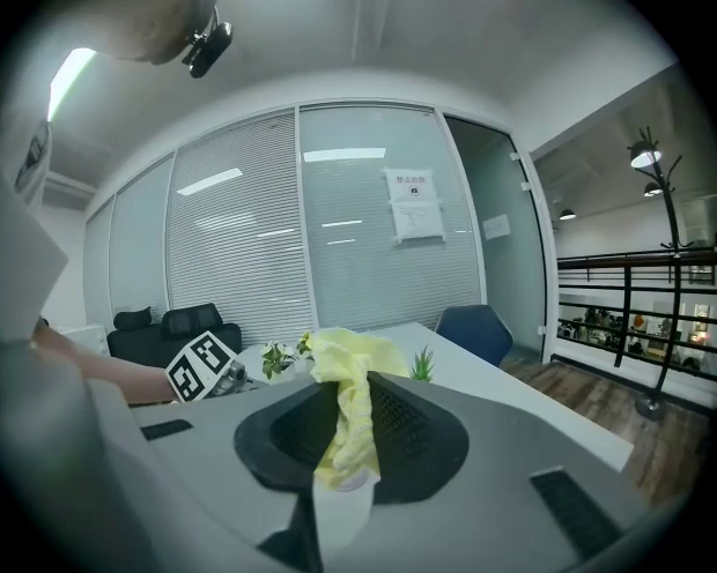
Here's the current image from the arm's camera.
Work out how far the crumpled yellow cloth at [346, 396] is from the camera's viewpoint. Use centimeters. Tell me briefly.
The crumpled yellow cloth at [346, 396] has a depth from the camera of 9.7 cm.
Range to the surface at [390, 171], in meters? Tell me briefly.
In this image, the depth of the surface at [390, 171] is roughly 1.011 m.
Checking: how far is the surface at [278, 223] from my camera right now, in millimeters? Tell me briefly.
The z-distance from the camera to the surface at [278, 223] is 955 mm.
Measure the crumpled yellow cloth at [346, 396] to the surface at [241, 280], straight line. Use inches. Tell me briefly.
distance from the crumpled yellow cloth at [346, 396] to the surface at [241, 280] is roughly 43.4 in
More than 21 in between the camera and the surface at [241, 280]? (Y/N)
Y.
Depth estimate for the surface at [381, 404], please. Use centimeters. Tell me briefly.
The z-distance from the camera to the surface at [381, 404] is 8.7 cm.
